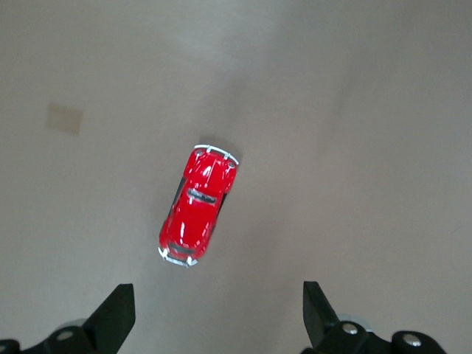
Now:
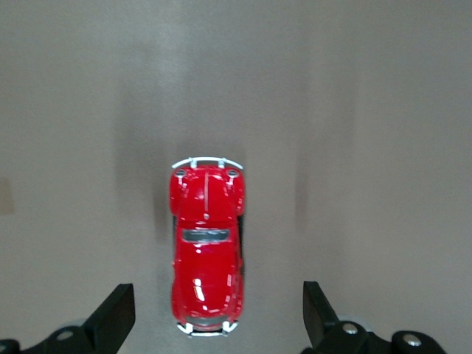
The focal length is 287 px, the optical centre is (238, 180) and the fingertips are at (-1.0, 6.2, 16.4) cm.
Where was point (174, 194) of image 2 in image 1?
[190, 164]
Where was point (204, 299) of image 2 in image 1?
[182, 236]
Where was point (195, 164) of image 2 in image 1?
[209, 151]
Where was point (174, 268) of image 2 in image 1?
[172, 211]
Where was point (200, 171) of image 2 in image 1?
[211, 156]
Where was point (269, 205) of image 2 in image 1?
[246, 194]
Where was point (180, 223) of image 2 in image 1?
[187, 184]
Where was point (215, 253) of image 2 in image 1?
[201, 210]
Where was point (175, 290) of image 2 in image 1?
[166, 224]
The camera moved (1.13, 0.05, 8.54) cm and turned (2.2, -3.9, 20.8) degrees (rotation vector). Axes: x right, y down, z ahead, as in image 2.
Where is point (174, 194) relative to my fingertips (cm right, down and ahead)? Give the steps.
Same point in image 1: (190, 164)
Lens distortion: small
Without the rotation = (190, 164) rotated by (-2.2, 3.9, -20.8) degrees = (209, 189)
Disparity in x = 209 - 174 = 35 px
Pixels from centre = 209 - 238 = -29 px
Depth = (focal length * move right - pixels from centre * move ahead) / disparity = (287 * 1.13 - (-29) * 8.54) / 35 = (324.31 - (-247.66)) / 35 = 571.97 / 35 = 16.3 cm
Right of the camera = (x - centre x) * depth / focal length = (174 - 238) * 16.3 / 287 = -3.6 cm
Down from the camera = (y - centre y) * depth / focal length = (194 - 180) * 16.3 / 287 = 0.8 cm
Offset = (right, down, depth) - fingertips = (-3.6, 0.8, 16.3) - (-1.0, 6.2, 16.4) = (-2.6, -5.4, -0.1) cm
Between the fingers? no
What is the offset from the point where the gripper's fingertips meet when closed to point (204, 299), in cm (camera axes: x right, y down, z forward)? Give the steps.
Same point in image 1: (182, 236)
Lens distortion: small
Without the rotation = (182, 236) rotated by (-2.2, 3.9, -20.8) degrees = (227, 260)
Disparity in y = 260 - 299 = -39 px
Pixels from centre = 260 - 180 = 80 px
Depth = (focal length * move down - pixels from centre * move ahead) / disparity = (287 * 0.05 - 80 * 8.54) / (-39) = (14.35 - 683.2) / (-39) = -668.85 / (-39) = 17.2 cm
Right of the camera = (x - centre x) * depth / focal length = (204 - 238) * 17.2 / 287 = -2.0 cm
Down from the camera = (y - centre y) * depth / focal length = (299 - 180) * 17.2 / 287 = 7.1 cm
Offset = (right, down, depth) - fingertips = (-2.0, 7.1, 17.2) - (-1.0, 6.2, 16.4) = (-1.0, 0.9, 0.8) cm
Between the fingers? maybe
